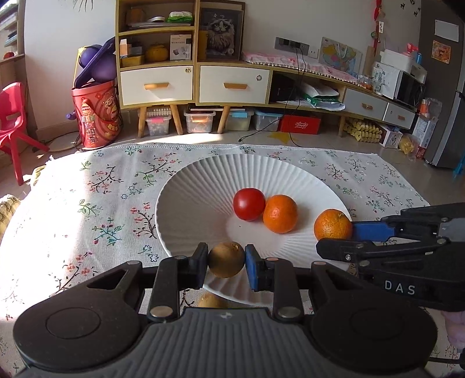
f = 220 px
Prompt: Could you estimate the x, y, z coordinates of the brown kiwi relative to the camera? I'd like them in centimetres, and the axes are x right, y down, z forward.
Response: (0.1, 3.9, 13.6)

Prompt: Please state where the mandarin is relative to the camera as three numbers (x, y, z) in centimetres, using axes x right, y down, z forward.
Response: (5.6, 1.5, 21.8)

